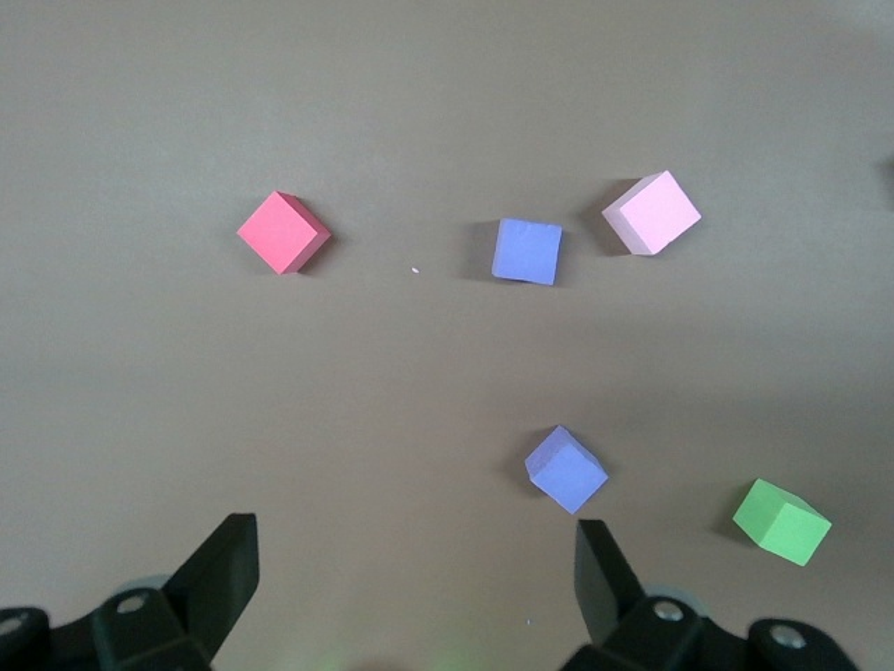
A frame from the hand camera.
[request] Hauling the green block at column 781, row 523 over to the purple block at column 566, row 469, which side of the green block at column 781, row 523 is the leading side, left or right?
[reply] left
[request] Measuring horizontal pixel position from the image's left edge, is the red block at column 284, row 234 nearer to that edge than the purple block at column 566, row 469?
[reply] yes
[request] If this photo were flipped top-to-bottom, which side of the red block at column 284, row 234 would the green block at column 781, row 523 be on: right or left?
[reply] right
